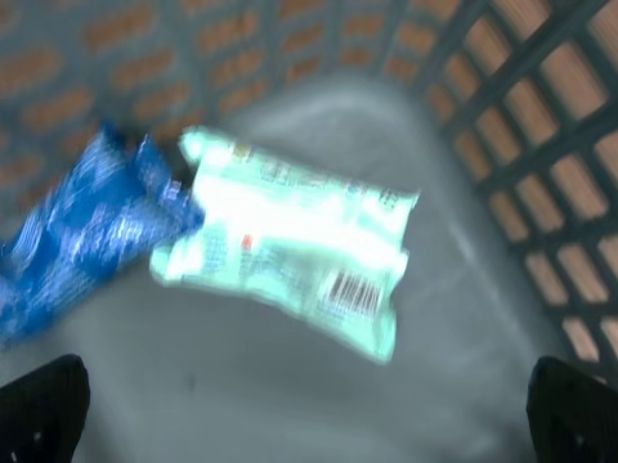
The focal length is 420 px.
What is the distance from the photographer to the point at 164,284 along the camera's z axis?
223 millimetres

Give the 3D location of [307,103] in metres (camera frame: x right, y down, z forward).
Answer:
(-0.001, -0.073, 0.238)

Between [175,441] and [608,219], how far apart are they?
0.722 feet

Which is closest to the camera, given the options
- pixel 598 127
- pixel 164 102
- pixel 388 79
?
pixel 598 127

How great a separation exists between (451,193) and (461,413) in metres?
0.12

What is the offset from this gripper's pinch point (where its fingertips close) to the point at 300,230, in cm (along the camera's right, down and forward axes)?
(-0.2, -3.4, 10.8)

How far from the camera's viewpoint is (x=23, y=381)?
77mm

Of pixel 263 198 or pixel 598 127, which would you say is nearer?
pixel 598 127

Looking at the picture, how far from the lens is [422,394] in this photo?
0.22 m

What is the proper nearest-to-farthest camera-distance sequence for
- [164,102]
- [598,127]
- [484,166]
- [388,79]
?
[598,127], [164,102], [484,166], [388,79]

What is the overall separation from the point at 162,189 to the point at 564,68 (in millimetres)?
169

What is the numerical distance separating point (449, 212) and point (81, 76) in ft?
0.62

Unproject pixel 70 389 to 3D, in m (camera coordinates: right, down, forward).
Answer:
(-0.051, 0.034, 0.087)

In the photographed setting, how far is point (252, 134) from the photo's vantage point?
0.23m

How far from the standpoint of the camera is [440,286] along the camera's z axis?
23.1 centimetres

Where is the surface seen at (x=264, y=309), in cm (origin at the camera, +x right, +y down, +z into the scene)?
(-2.4, 4.2, 22.4)

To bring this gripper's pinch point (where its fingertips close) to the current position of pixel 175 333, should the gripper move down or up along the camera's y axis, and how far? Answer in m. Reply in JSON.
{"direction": "down", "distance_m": 0.020}

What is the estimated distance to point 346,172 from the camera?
0.781 ft

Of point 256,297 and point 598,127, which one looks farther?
point 256,297

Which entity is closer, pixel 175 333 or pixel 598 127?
pixel 598 127

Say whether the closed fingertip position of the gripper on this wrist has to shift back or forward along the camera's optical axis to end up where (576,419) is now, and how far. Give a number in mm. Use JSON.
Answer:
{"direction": "back", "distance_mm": 22}

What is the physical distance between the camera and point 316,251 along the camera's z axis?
0.20 m

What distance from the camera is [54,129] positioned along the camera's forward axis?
0.17 m

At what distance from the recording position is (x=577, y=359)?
205 millimetres

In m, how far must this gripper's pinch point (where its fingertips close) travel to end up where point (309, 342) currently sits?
0.13

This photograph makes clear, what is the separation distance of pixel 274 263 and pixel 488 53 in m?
0.14

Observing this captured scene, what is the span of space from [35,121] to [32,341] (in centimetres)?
12.0
